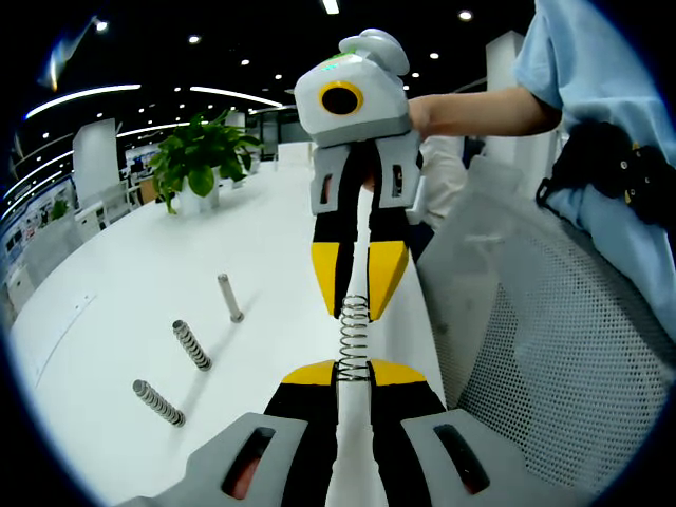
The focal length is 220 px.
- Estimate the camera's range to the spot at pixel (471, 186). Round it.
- approximately 27 cm
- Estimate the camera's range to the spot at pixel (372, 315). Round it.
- approximately 13 cm
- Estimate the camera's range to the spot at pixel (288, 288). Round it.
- approximately 29 cm
